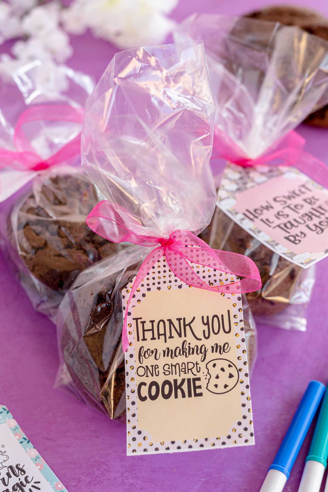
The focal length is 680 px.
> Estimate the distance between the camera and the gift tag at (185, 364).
29.9 cm
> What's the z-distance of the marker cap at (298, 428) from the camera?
31.2 cm
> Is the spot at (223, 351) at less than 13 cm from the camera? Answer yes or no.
no
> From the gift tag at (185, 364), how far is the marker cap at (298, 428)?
6.2 cm
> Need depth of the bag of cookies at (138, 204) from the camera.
31.1 cm
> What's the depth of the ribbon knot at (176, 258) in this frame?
30.8 cm
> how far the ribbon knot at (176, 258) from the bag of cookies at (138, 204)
3.0 cm
